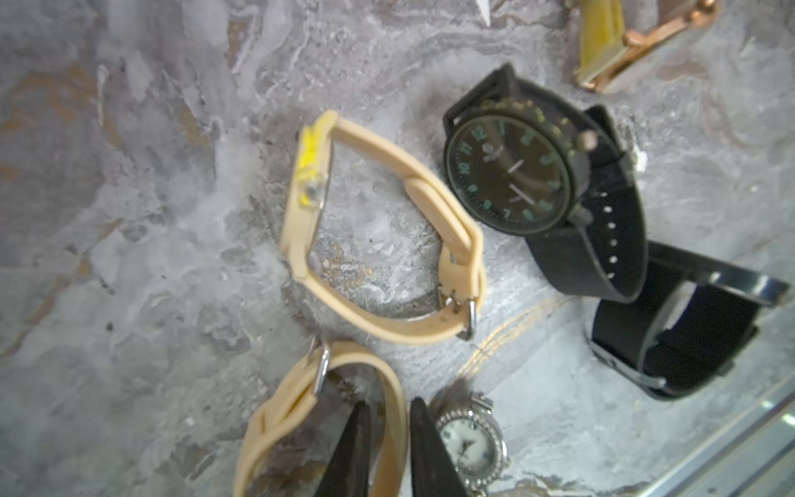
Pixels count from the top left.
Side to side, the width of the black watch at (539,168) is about 0.044 metres.
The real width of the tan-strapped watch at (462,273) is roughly 0.045 metres.
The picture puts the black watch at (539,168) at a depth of 0.071 metres.
